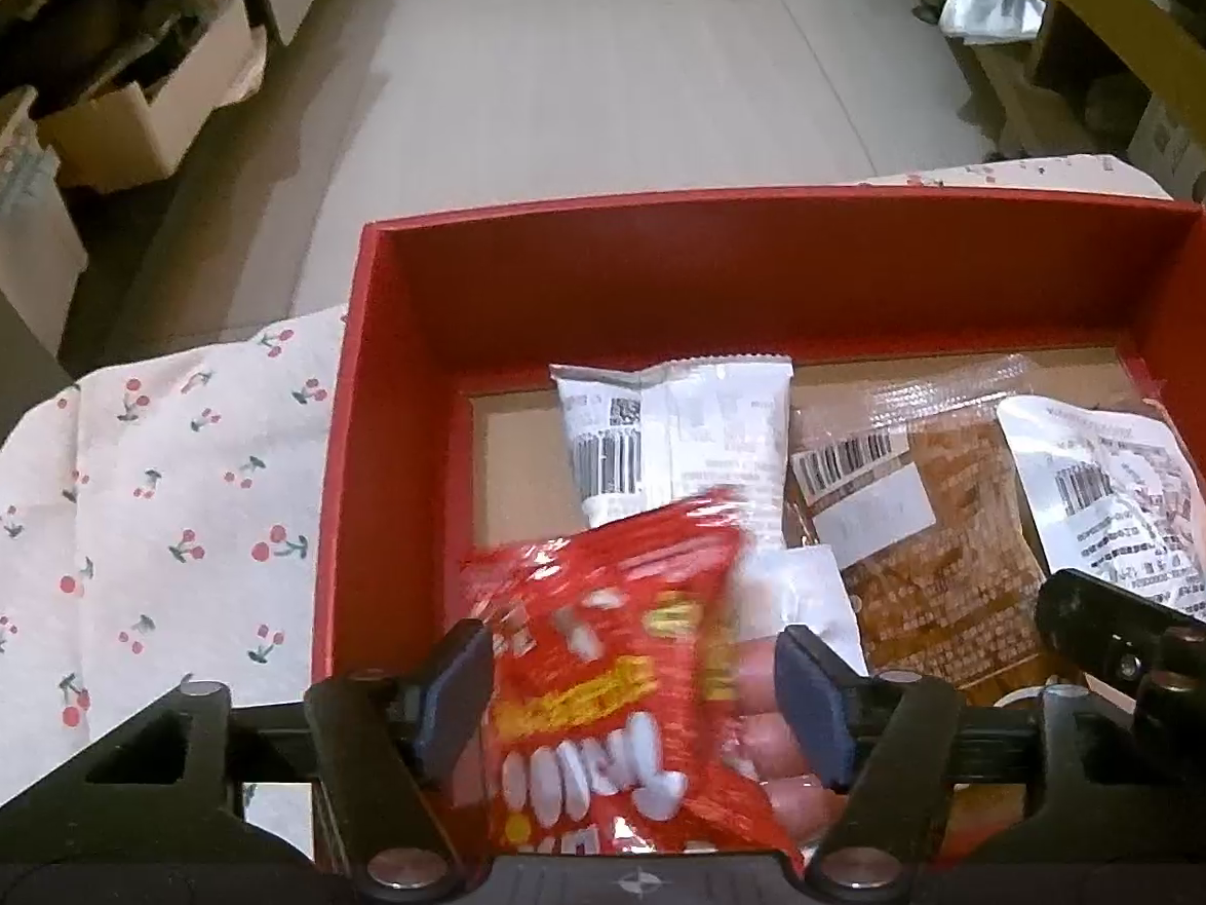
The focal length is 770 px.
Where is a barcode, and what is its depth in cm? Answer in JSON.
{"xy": [609, 454], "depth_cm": 20.7}
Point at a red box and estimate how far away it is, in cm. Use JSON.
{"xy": [466, 306], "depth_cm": 22.2}
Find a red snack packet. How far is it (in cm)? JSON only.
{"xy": [609, 719], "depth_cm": 14.9}
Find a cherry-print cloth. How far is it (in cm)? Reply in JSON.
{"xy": [135, 548], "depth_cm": 21.4}
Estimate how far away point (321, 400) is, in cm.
24.5
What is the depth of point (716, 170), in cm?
75.7
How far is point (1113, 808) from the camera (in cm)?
6.2
